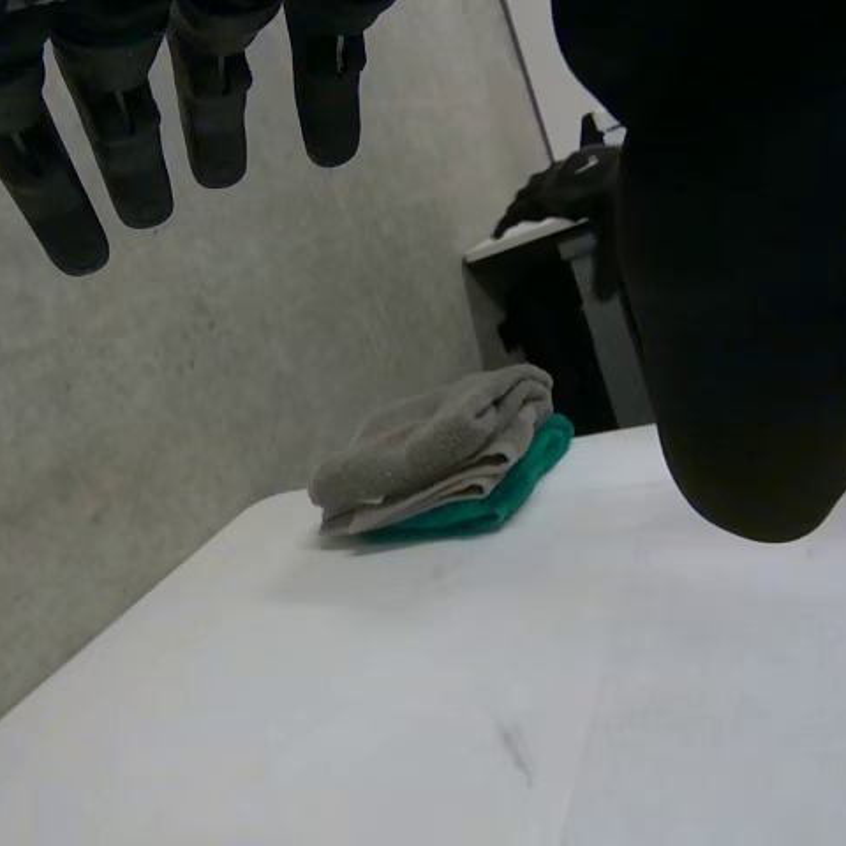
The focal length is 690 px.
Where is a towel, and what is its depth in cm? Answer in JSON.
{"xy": [441, 448], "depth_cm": 57.2}
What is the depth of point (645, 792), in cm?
30.7
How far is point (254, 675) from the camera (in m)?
0.527
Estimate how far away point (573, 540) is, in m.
0.530
